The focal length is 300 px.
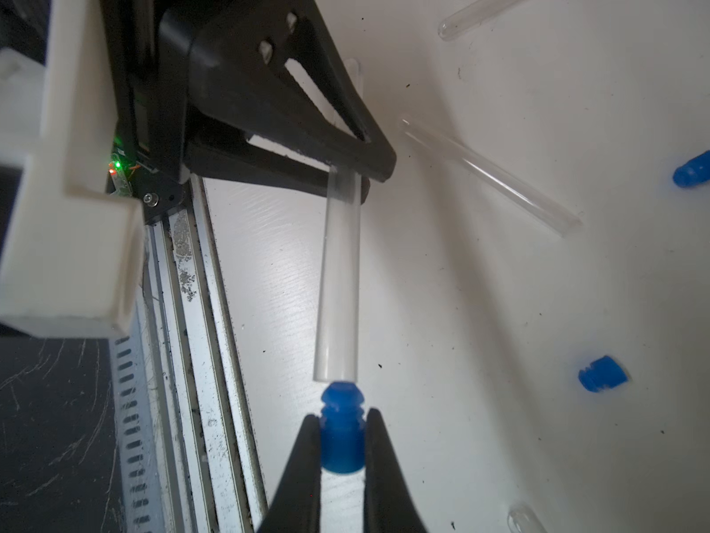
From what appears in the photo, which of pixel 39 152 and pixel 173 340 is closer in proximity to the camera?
pixel 39 152

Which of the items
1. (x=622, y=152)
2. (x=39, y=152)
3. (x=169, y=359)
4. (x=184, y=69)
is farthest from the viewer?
(x=169, y=359)

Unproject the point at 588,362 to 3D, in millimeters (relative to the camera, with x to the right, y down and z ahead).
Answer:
(152, 58, 208)

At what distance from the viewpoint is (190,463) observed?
24.5cm

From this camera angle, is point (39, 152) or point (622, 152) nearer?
point (39, 152)

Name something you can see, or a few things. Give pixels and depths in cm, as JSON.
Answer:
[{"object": "blue stopper", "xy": [342, 445], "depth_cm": 8.4}]

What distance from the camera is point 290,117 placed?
9.9 centimetres

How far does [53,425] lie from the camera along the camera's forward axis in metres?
0.275

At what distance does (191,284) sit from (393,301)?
187mm

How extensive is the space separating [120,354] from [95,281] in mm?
285

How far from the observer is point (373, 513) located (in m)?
0.064

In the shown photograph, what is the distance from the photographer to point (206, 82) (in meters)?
0.085

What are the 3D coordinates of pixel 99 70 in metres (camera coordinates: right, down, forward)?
(-0.072, -0.051, 0.078)

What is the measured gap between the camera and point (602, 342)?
209mm

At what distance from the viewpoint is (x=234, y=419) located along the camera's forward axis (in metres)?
0.242

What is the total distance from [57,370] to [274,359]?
0.793 ft

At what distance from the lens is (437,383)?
0.221m

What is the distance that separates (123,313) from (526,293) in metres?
0.233
